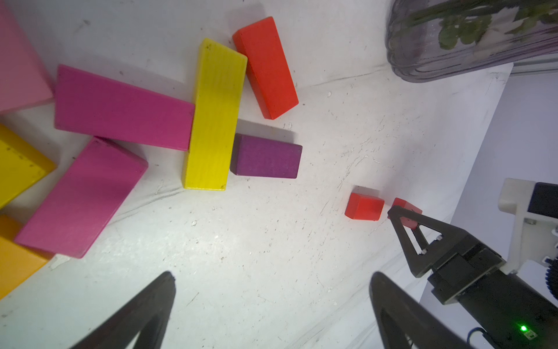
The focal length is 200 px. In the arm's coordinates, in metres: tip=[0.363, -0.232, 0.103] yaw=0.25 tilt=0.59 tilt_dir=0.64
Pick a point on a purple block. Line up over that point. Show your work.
Purple block: at (267, 157)
Going straight down, the gripper lands at: (222, 214)
Gap right in the image ≈ 0.035 m
Gap up in the image ≈ 0.044 m
Image right, in the arm's axes = (cos(yaw), sin(yaw)) = (cos(0.25), sin(0.25)) = (0.969, 0.247)
Image up, in the arm's axes = (-sin(yaw), cos(yaw)) = (-0.247, 0.969)
Move = gap right * image right + gap up * image up = 0.035 * (0.969, 0.247) + 0.044 * (-0.247, 0.969) = (0.023, 0.051) m
Target = tip + move = (0.363, -0.232) + (0.023, 0.051) = (0.386, -0.181) m
Length of the move = sqrt(0.023^2 + 0.051^2) = 0.056 m
Already lined up (within 0.02 m)? 0.056 >= 0.02, so no
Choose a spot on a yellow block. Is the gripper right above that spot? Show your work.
Yellow block: at (216, 115)
Going straight down, the gripper lands at: (222, 214)
Gap right in the image ≈ -0.004 m
Gap up in the image ≈ 0.074 m
Image right, in the arm's axes = (cos(yaw), sin(yaw)) = (cos(0.25), sin(0.25)) = (0.969, 0.247)
Image up, in the arm's axes = (-sin(yaw), cos(yaw)) = (-0.247, 0.969)
Move = gap right * image right + gap up * image up = -0.004 * (0.969, 0.247) + 0.074 * (-0.247, 0.969) = (-0.022, 0.071) m
Target = tip + move = (0.363, -0.232) + (-0.022, 0.071) = (0.341, -0.161) m
Length of the move = sqrt((-0.022)^2 + 0.071^2) = 0.074 m
Lined up (within 0.02 m)? 0.074 >= 0.02, so no
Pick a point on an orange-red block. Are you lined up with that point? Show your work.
Orange-red block: at (265, 67)
Going straight down, the gripper lands at: (222, 214)
Gap right in the image ≈ 0.033 m
Gap up in the image ≈ 0.105 m
Image right, in the arm's axes = (cos(yaw), sin(yaw)) = (cos(0.25), sin(0.25)) = (0.969, 0.247)
Image up, in the arm's axes = (-sin(yaw), cos(yaw)) = (-0.247, 0.969)
Move = gap right * image right + gap up * image up = 0.033 * (0.969, 0.247) + 0.105 * (-0.247, 0.969) = (0.006, 0.110) m
Target = tip + move = (0.363, -0.232) + (0.006, 0.110) = (0.369, -0.122) m
Length of the move = sqrt(0.006^2 + 0.110^2) = 0.110 m
Lined up (within 0.02 m)? 0.110 >= 0.02, so no
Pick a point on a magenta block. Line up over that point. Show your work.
Magenta block: at (124, 107)
Going straight down, the gripper lands at: (222, 214)
Gap right in the image ≈ -0.052 m
Gap up in the image ≈ 0.077 m
Image right, in the arm's axes = (cos(yaw), sin(yaw)) = (cos(0.25), sin(0.25)) = (0.969, 0.247)
Image up, in the arm's axes = (-sin(yaw), cos(yaw)) = (-0.247, 0.969)
Move = gap right * image right + gap up * image up = -0.052 * (0.969, 0.247) + 0.077 * (-0.247, 0.969) = (-0.069, 0.062) m
Target = tip + move = (0.363, -0.232) + (-0.069, 0.062) = (0.294, -0.170) m
Length of the move = sqrt((-0.069)^2 + 0.062^2) = 0.093 m
Already lined up (within 0.02 m)? 0.093 >= 0.02, so no
